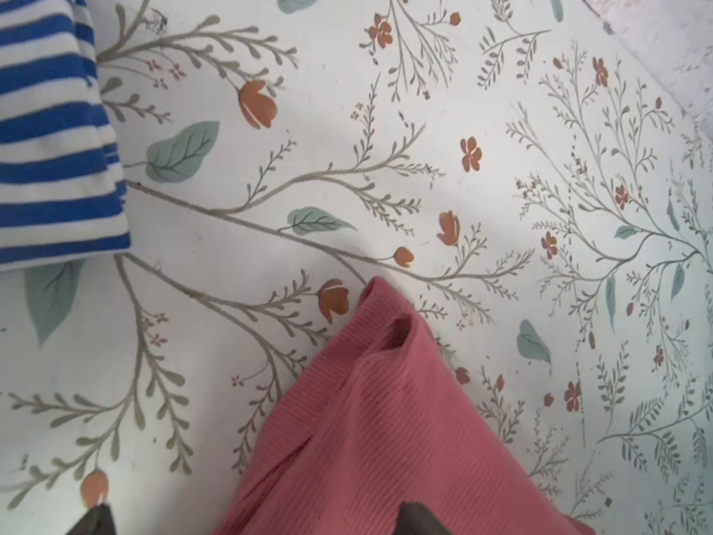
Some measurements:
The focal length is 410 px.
### Looking at this photo, is the point at (414, 483) or the point at (633, 193) farther from where the picture was taken?
the point at (633, 193)

### If you measured from the camera, would the point at (252, 127) or the point at (209, 416) be closer?
the point at (209, 416)

### Between the point at (694, 354) and the point at (67, 185), which is at greater depth?
the point at (694, 354)

### How far away does the point at (617, 403) sit from the point where this was shot? [m]
around 0.286 meters

### Now find how far the point at (67, 185) is from the point at (252, 127). [m]
around 0.076 meters

### Determine the distance from the point at (209, 416) to the point at (633, 193). [m]
around 0.314 meters

### How distant is the point at (414, 483) from the point at (694, 354)? [m]
around 0.302 meters

